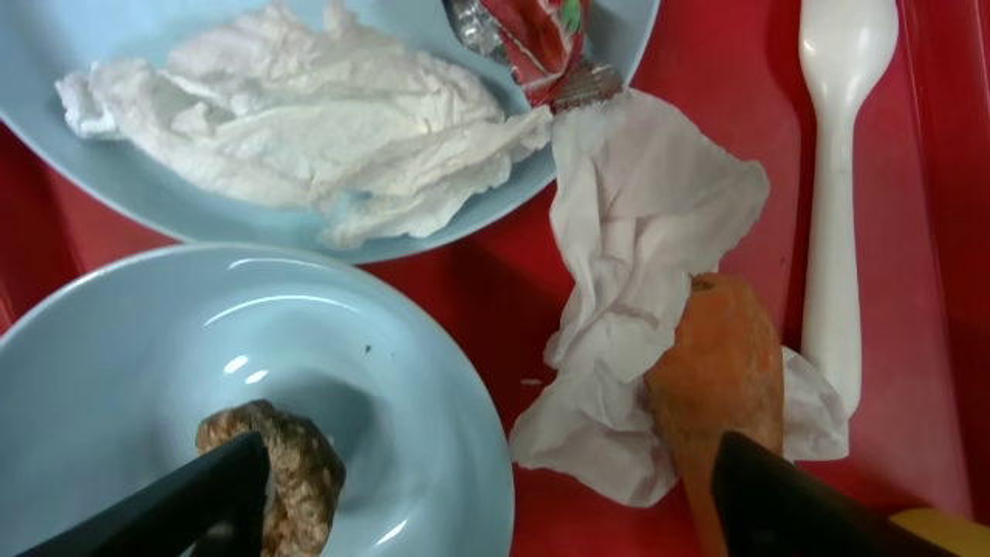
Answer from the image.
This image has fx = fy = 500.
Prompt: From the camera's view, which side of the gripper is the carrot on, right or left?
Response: right

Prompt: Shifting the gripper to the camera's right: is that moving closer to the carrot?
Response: yes

